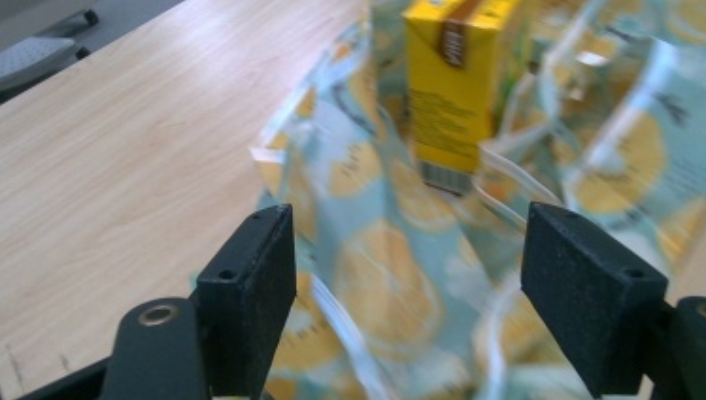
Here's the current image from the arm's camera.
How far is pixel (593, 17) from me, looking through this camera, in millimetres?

Roughly 228 mm.

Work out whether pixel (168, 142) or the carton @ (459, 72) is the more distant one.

Pixel (168, 142), it's more distant.

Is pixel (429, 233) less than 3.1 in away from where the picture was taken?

no

